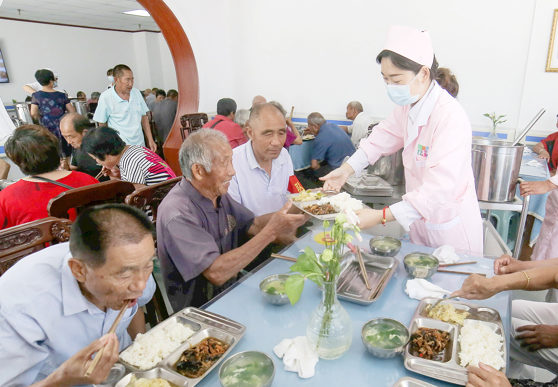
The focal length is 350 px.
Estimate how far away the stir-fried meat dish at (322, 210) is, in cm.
220.3
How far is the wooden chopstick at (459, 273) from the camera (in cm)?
168.4
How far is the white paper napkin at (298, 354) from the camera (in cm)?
117.6
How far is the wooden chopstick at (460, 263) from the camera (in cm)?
177.2
